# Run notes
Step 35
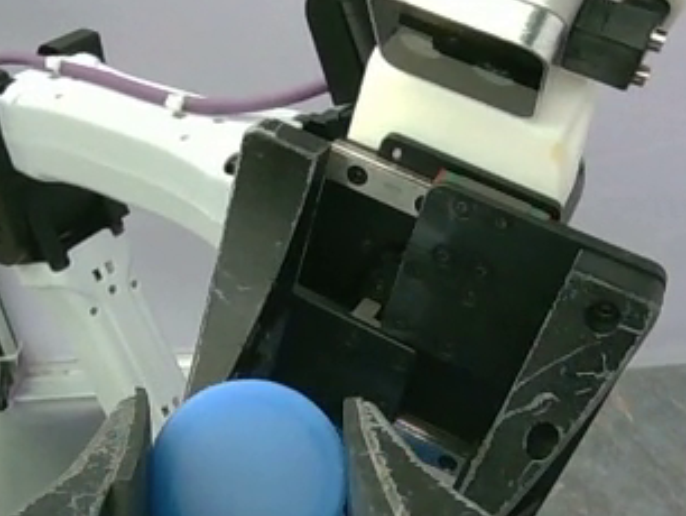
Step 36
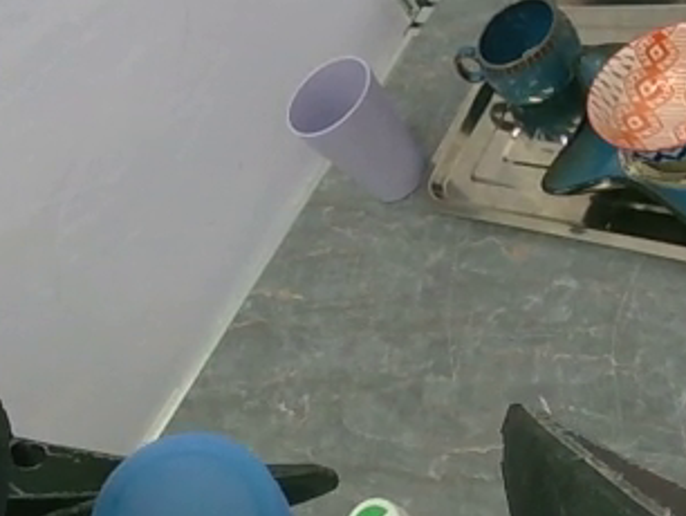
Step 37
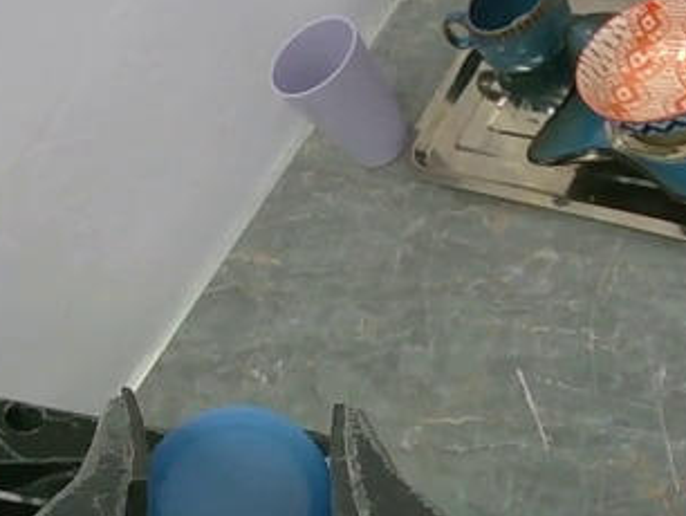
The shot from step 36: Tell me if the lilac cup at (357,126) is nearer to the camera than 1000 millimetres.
yes
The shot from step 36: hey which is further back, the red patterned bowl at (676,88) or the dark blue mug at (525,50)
dark blue mug
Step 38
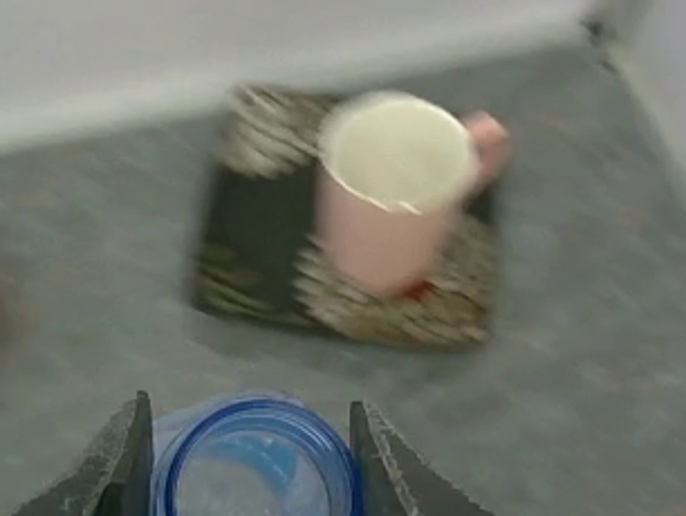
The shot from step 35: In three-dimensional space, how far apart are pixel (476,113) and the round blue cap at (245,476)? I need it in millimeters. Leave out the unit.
122
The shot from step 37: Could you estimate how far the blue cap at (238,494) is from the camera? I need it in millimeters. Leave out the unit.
120
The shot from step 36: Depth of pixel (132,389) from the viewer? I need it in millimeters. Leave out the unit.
913
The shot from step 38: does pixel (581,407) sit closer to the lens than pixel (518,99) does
yes
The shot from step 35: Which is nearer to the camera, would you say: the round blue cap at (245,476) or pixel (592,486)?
round blue cap at (245,476)
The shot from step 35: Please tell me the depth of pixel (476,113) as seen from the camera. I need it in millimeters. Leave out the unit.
221
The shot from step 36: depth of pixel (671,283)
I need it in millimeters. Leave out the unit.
654
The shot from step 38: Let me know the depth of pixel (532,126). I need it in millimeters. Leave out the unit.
682
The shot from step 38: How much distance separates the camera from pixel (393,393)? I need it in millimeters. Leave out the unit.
553
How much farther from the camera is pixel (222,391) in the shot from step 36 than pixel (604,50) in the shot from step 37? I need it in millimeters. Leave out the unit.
156
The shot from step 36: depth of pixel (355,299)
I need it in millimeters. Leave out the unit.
818
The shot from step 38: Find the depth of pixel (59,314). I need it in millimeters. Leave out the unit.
565
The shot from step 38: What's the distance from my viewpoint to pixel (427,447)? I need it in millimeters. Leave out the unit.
536
